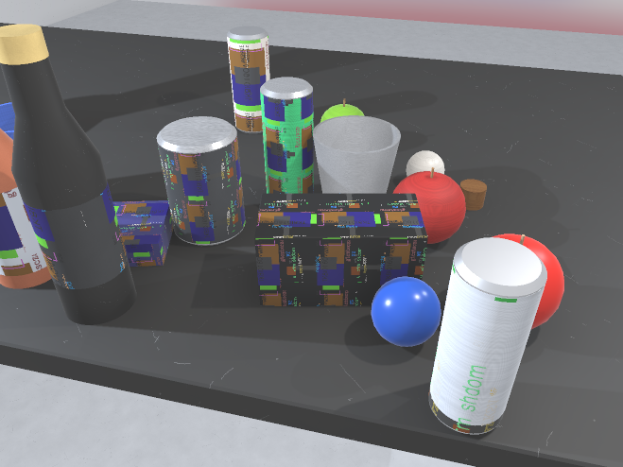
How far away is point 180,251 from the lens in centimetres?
53.8

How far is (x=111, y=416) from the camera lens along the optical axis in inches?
55.79

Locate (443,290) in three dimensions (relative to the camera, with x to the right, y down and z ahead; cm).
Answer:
(12.1, 5.2, 48.7)

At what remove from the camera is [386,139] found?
1.878ft

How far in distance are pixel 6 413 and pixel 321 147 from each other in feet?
4.36

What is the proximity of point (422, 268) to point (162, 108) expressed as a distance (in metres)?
0.55

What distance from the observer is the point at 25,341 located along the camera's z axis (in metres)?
0.44

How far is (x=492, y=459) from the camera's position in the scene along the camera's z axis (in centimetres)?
36.9

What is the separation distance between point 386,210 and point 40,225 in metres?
0.27

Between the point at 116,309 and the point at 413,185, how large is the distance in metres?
0.29

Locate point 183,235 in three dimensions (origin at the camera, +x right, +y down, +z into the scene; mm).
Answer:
(-127, 2, 542)

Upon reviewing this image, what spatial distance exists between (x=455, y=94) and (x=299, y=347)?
0.60 metres

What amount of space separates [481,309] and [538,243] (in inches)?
6.13

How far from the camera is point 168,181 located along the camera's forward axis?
0.51m

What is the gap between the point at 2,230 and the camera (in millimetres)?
459

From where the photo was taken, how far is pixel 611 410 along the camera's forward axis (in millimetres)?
381

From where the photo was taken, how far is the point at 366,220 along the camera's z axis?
44.7 centimetres

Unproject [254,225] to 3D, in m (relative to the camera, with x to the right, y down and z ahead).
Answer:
(-0.060, -0.009, 0.575)
